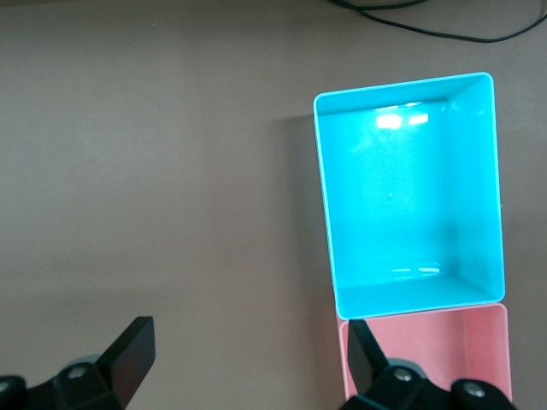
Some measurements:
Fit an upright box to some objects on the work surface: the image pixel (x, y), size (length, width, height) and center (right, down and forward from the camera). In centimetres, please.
blue plastic bin: [408, 172], [32.3, 23.3, 9.3], [19.7, -1.1, 50.2] cm

